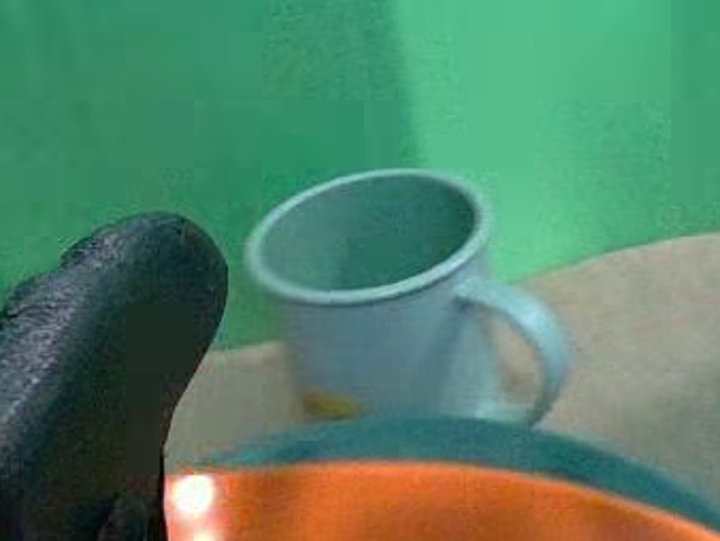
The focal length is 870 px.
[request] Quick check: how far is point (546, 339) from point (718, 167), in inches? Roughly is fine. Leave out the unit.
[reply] 7
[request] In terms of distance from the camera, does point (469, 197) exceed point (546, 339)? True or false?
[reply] True.
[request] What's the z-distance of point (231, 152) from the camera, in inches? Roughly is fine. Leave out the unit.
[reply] 14
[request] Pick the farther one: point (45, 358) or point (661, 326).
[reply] point (661, 326)
